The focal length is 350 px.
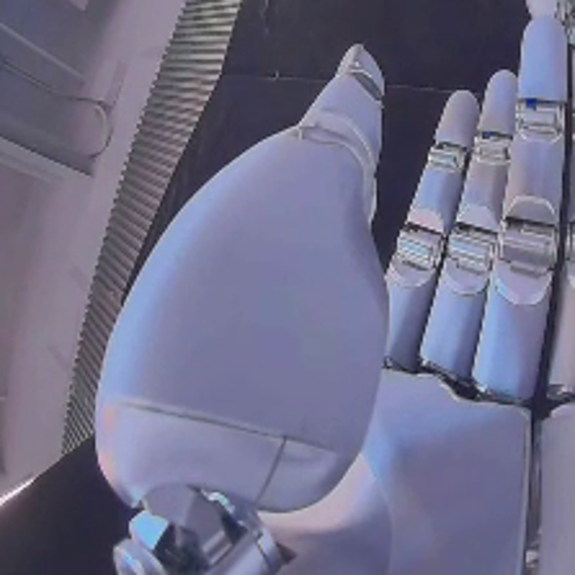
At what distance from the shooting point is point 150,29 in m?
1.526

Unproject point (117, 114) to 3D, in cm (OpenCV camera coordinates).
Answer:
(-89.2, -64.7, 158.1)

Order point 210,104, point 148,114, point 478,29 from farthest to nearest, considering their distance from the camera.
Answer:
point 148,114
point 210,104
point 478,29

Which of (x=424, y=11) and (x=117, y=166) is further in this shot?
(x=117, y=166)

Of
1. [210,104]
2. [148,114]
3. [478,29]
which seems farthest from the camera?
[148,114]

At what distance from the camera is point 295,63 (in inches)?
37.66

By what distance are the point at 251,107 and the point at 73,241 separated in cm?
117.3

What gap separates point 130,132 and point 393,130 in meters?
1.293

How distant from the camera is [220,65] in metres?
1.201

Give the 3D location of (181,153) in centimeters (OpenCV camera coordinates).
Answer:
(-40.6, -38.4, 124.0)

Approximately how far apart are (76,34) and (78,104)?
1.103 ft

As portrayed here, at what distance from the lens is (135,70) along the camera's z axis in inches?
61.05

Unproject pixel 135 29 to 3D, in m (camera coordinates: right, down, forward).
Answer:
(-0.870, -1.042, 1.568)

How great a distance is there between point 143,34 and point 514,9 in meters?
1.721

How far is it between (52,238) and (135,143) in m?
0.663

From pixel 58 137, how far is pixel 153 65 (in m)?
0.747

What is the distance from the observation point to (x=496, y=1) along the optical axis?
1.917 feet

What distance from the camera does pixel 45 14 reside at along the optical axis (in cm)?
144.0

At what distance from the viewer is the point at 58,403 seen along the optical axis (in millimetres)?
1591

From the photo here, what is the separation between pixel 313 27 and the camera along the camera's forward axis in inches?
36.34

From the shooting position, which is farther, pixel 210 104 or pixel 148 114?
pixel 148 114

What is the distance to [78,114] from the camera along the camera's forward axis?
1687 millimetres
